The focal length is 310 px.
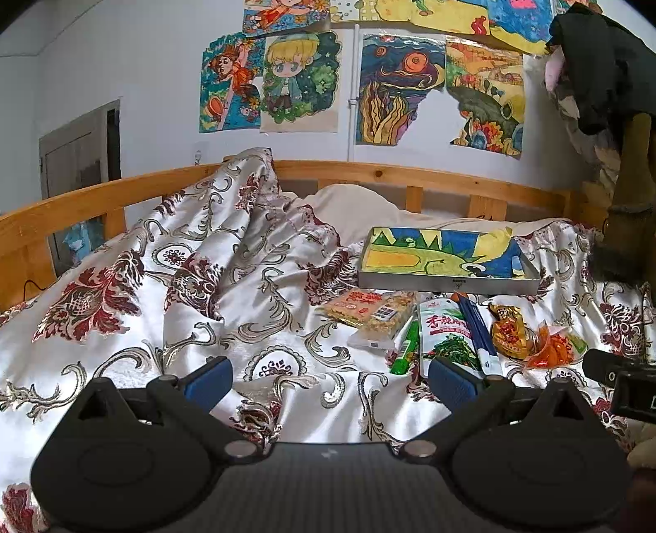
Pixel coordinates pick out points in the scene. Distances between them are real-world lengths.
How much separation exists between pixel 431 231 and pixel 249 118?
0.691m

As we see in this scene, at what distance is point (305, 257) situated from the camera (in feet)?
1.958

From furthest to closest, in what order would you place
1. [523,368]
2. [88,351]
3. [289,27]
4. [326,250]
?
[289,27] > [326,250] > [523,368] > [88,351]

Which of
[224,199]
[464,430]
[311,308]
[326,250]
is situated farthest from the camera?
[326,250]

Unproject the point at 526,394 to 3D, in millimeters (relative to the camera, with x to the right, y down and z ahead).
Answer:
(66, 41, 80)

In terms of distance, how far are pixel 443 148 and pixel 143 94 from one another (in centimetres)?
117.7

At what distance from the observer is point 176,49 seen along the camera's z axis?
2.861ft

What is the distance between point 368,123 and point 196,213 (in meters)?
0.584

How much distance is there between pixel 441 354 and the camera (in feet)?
1.114

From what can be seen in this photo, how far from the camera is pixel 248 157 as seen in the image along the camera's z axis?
2.430 ft

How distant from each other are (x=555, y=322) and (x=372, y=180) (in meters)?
0.620

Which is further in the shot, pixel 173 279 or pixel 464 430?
pixel 173 279

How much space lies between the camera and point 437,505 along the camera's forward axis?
0.039 m

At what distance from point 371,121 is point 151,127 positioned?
0.869 metres

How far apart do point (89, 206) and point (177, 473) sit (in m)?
0.554

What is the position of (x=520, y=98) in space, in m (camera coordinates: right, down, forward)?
(0.593, -0.537, 0.711)

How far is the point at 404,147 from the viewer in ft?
2.826

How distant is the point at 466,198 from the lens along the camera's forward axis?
32.32 inches

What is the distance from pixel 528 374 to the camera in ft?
1.022

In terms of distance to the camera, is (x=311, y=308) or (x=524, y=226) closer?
(x=311, y=308)

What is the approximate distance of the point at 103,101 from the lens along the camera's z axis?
100.0 centimetres

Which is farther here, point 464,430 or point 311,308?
point 311,308

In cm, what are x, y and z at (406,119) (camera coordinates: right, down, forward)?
(23.3, -44.7, 83.0)
